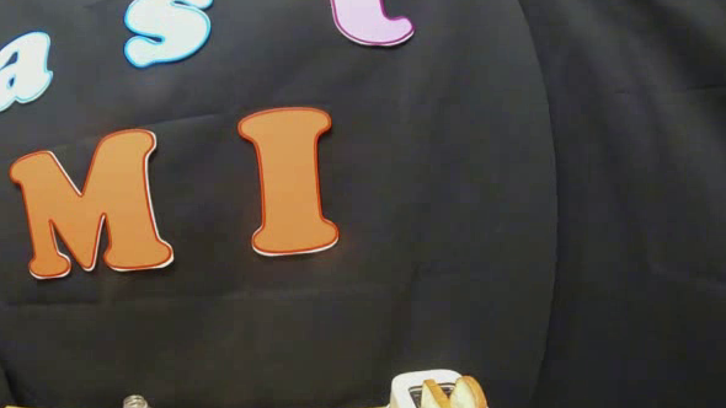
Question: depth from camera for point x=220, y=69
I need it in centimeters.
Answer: 69.1cm

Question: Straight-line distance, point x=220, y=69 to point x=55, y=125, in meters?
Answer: 0.374m

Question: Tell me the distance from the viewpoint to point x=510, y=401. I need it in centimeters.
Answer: 80.0cm

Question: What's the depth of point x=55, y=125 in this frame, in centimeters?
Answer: 62.7cm

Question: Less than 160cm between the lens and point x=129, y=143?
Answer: yes

